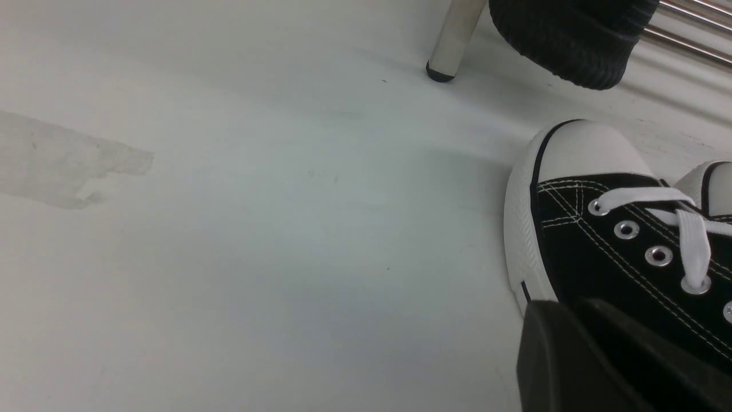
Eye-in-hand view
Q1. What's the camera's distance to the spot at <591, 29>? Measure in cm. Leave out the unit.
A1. 26.1

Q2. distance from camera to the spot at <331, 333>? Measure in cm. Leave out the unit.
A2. 22.1

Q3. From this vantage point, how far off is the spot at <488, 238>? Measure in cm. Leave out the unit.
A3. 28.3

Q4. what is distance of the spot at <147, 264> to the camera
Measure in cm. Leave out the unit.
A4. 21.9

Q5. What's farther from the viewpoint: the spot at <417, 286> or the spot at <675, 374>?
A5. spot at <417, 286>

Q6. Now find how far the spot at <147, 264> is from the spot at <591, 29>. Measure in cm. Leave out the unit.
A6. 23.8

